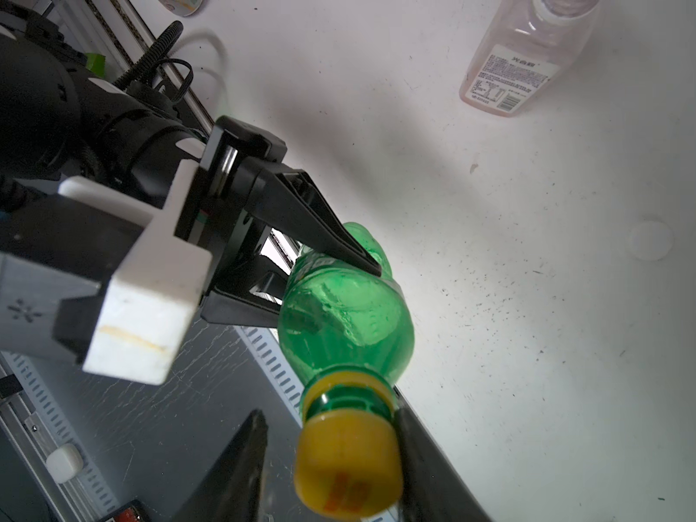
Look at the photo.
In this photo, of point (263, 265) and point (589, 460), the one closer to the camera is point (263, 265).
Comparing point (644, 137) and point (205, 253), the smaller distance from the camera belongs to point (205, 253).
The actual distance between point (263, 265) and point (589, 460) is close to 43.0 centimetres.
In camera coordinates, point (576, 424) has a depth of 35.6 centimetres.
